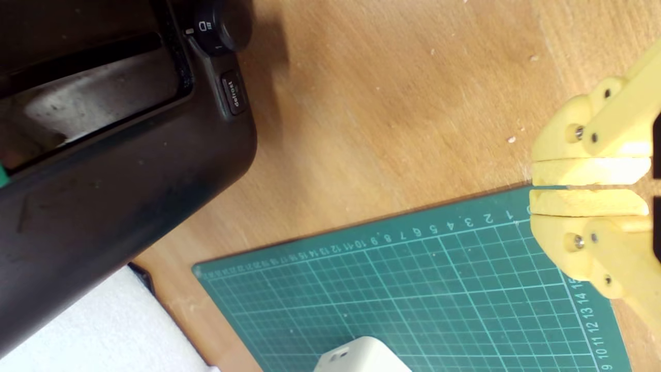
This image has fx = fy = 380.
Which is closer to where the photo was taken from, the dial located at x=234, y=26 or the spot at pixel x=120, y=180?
the spot at pixel x=120, y=180
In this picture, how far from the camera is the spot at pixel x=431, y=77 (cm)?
about 26.2 cm
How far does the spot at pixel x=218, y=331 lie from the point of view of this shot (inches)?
about 22.7 in
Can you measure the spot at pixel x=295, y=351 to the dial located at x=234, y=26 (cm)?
about 40.4 cm
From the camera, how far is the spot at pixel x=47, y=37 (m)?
about 0.174 m
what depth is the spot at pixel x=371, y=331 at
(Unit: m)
about 0.415 m
